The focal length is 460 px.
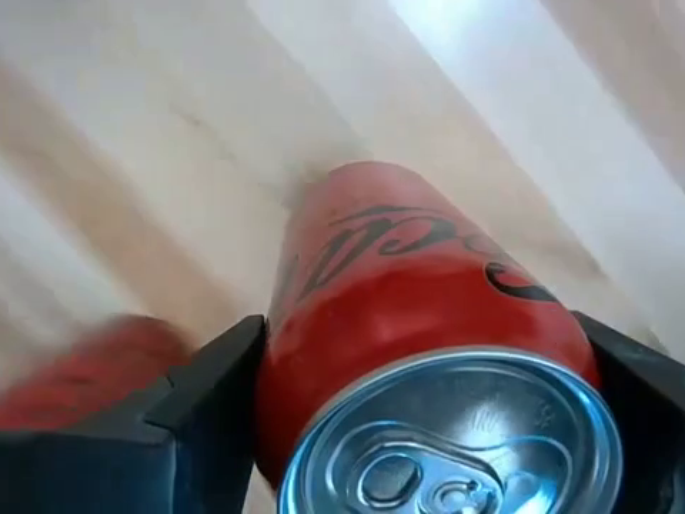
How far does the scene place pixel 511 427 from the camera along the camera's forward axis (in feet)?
0.22

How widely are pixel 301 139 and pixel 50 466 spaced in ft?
0.54

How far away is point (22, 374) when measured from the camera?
0.23 meters

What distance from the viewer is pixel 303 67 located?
0.598 feet

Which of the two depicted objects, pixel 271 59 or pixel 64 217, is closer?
pixel 271 59

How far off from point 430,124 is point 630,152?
80 mm

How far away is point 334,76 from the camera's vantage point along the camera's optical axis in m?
0.18

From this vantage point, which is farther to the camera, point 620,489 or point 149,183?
point 149,183

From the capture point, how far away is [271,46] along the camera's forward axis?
0.18 meters

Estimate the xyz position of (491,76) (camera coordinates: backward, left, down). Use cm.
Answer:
(-17.6, -5.8, -7.0)

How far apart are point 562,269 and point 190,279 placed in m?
0.17

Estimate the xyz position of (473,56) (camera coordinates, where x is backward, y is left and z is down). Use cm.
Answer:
(-17.5, -5.0, -7.7)

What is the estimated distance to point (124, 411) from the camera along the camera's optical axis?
6.4 cm

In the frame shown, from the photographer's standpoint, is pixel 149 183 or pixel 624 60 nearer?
pixel 624 60

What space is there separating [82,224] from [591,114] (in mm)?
220

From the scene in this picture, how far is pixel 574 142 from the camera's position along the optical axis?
180 millimetres

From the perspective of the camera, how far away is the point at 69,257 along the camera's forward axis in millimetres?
214

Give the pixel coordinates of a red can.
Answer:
[430, 350]
